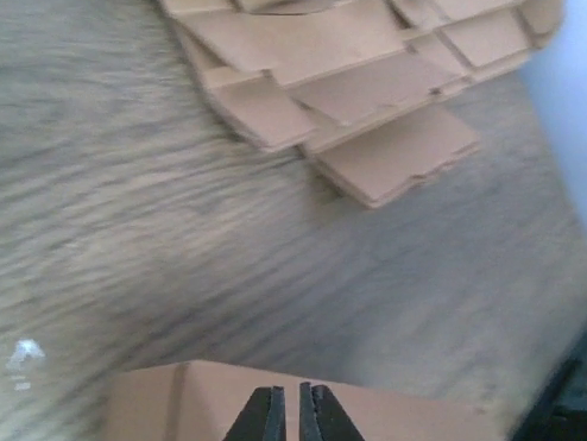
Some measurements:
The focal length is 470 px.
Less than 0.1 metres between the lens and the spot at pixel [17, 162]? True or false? False
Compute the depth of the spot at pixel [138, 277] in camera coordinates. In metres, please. Depth: 0.258 metres.
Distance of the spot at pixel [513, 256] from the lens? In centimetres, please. Roughly 48.9 centimetres from the viewpoint.
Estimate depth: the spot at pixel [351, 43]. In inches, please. I'd say 16.0 inches.
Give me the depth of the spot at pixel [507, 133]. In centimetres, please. Somewhere near 54.6 centimetres.
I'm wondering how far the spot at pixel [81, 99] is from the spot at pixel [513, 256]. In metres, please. About 0.431 metres, straight-line.
